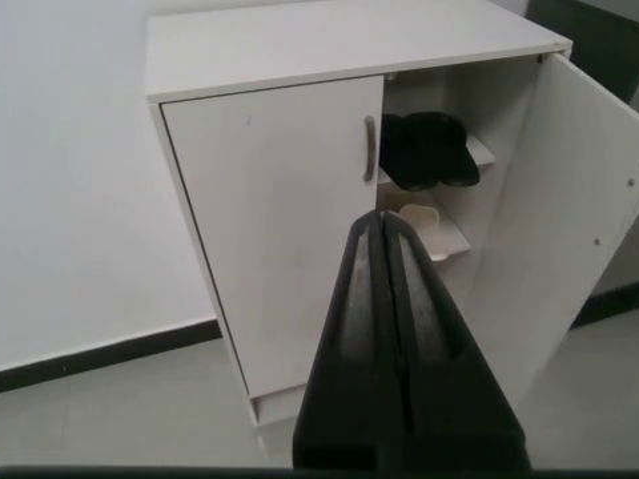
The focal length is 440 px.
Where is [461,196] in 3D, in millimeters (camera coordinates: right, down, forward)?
(282, -86, 852)

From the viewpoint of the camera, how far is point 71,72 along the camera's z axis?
661 mm

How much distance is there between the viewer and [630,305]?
3.732 feet

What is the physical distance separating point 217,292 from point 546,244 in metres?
0.49

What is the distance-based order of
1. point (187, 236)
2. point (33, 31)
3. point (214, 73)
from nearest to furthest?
point (214, 73) < point (33, 31) < point (187, 236)

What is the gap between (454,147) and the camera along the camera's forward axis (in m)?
0.71

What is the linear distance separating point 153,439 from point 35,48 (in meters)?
0.78

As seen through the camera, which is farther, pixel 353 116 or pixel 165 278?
pixel 165 278

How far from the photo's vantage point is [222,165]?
492 millimetres

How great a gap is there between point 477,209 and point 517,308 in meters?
0.19

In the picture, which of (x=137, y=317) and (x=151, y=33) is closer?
(x=151, y=33)

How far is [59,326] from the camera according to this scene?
0.97m

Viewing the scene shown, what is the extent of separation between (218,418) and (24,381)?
18.13 inches

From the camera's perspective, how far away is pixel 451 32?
54.1cm

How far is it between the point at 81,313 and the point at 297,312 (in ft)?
1.78

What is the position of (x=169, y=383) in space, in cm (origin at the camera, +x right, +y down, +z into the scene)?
(-35.1, 34.0, 104.5)

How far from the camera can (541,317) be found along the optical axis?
2.266 feet

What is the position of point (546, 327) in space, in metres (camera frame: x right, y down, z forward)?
(0.370, 0.144, 0.686)

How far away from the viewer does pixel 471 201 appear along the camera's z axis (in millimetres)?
824

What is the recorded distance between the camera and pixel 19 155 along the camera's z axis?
71.8 centimetres

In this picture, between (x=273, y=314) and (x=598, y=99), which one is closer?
(x=598, y=99)

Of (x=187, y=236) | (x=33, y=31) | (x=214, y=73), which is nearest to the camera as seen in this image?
(x=214, y=73)

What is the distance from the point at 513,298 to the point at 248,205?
507mm
